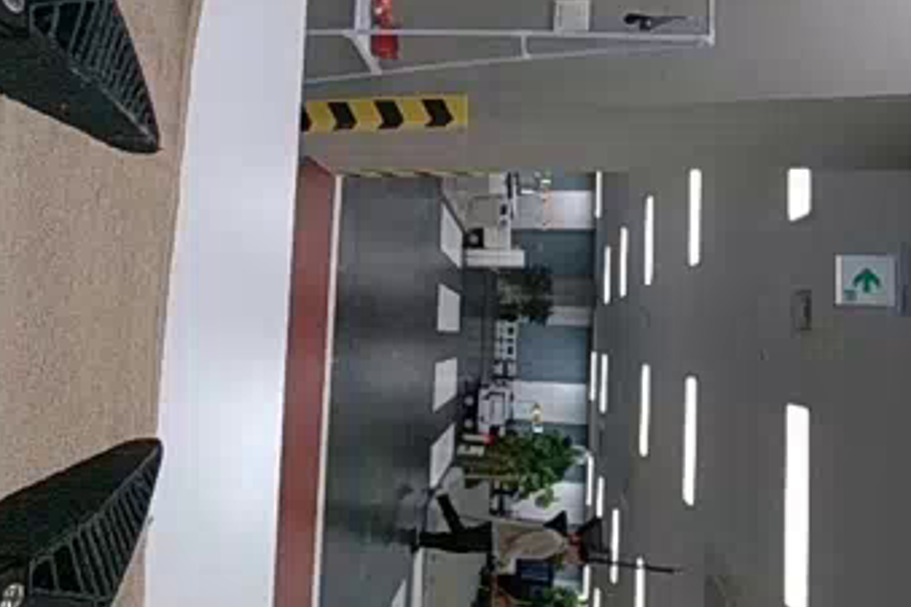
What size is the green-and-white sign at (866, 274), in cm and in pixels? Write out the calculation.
Real span ≈ 21.8 cm
Edge pixels: (866, 256), (866, 304)
Span in pixels = 304 - 256 = 48 px
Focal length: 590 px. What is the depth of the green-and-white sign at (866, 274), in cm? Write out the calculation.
Distance from the camera = focal length × real span / span in pixels = 590 × 21.8 / 48 = 268.0 cm
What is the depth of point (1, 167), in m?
0.277
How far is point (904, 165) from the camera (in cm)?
240.1
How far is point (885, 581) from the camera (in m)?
2.650
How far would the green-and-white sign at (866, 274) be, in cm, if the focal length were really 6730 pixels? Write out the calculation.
Distance from the camera = focal length × real span / span in pixels = 6730 × 21.8 / 48 = 3056.5 cm
